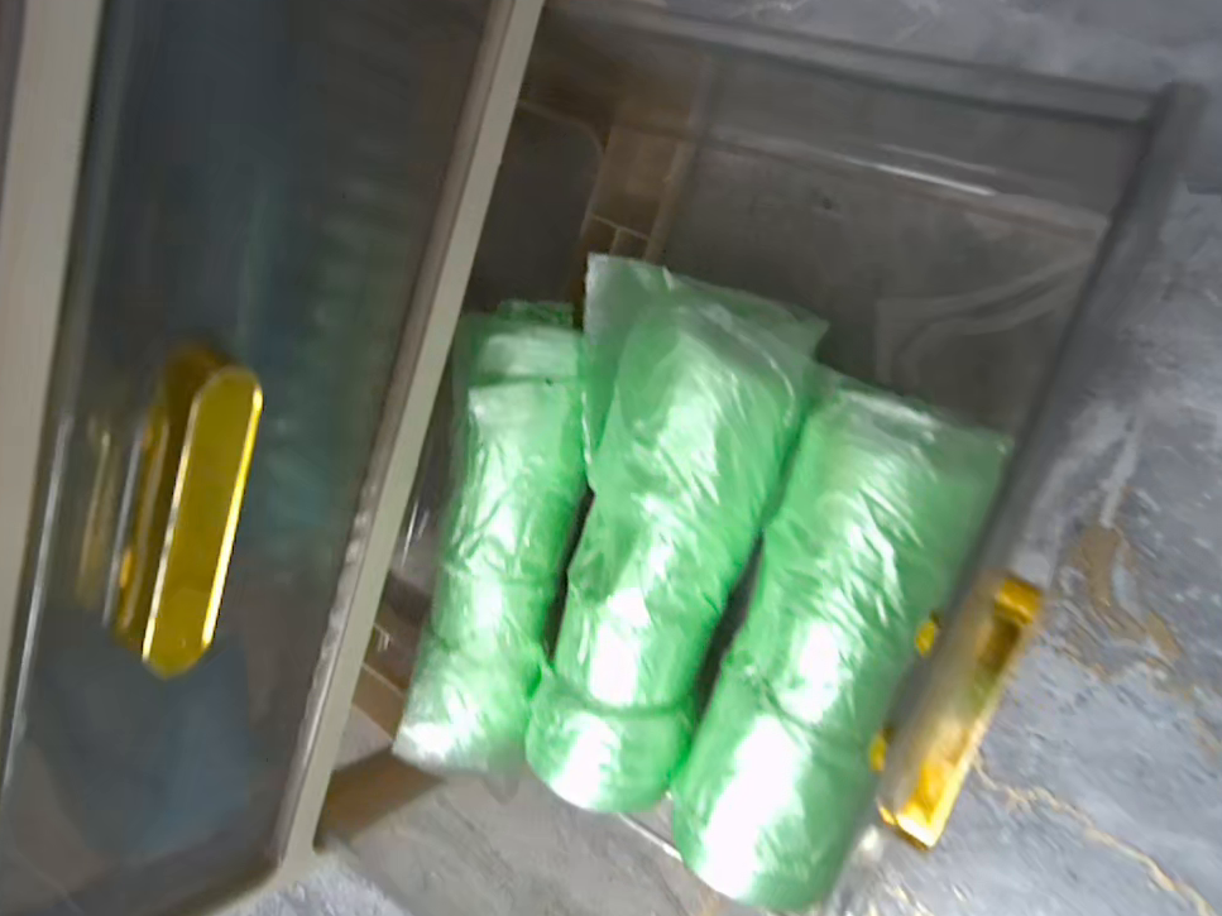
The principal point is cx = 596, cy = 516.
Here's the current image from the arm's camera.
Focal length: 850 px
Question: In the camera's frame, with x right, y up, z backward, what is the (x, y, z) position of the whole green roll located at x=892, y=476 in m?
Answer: (0.060, 0.004, -0.158)

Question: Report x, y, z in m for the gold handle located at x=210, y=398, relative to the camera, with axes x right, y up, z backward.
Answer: (-0.053, 0.014, -0.123)

